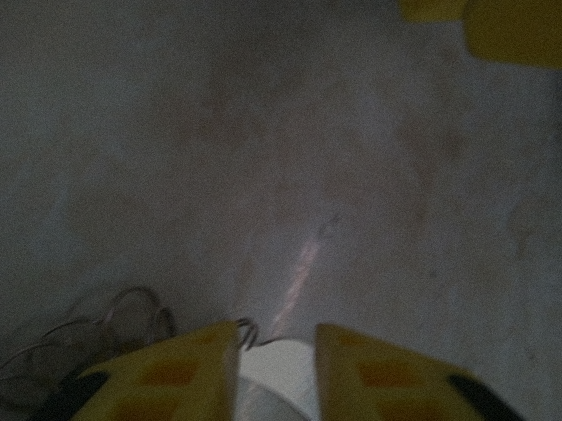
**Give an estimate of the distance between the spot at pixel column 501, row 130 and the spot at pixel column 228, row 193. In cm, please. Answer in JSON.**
{"estimate_cm": 22.5}

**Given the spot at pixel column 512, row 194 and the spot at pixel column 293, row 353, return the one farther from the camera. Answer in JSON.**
{"estimate": "spot at pixel column 512, row 194"}

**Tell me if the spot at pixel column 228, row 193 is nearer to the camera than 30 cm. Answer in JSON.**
{"estimate": true}

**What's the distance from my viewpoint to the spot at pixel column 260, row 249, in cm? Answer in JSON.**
{"estimate_cm": 13.6}

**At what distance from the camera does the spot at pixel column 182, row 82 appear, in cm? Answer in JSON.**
{"estimate_cm": 13.4}

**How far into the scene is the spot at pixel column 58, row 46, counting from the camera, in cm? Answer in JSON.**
{"estimate_cm": 11.5}

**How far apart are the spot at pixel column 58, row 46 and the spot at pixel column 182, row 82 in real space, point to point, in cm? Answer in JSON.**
{"estimate_cm": 4.2}

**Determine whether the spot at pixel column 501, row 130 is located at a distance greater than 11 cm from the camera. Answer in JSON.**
{"estimate": true}

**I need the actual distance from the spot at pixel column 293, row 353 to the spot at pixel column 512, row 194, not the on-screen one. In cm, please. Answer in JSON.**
{"estimate_cm": 20.3}

